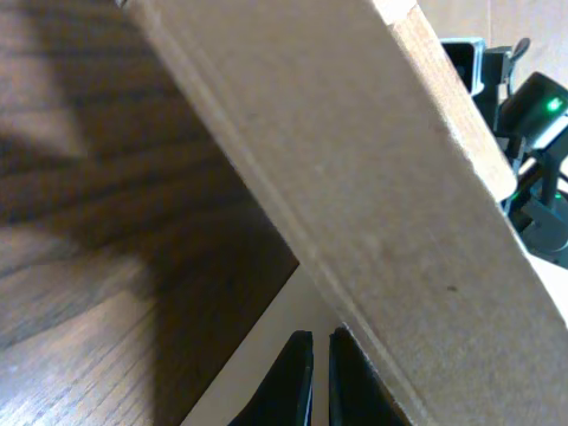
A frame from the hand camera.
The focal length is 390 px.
Query: Find out if the surface at column 76, row 288 is farther than 30cm from the camera
True or false?
Result: false
Query: What is the distance between the camera and the surface at column 5, row 250?
Result: Roughly 8.8cm.
Query: How far is the surface at column 275, row 198 to the surface at column 102, row 63?
Result: 8.0cm
Query: Can you estimate how far the surface at column 5, row 250 is from the surface at column 354, row 312?
Result: Roughly 7.6cm in a straight line.
Query: Report the depth value at the surface at column 481, row 336.
Result: Maybe 6.1cm.
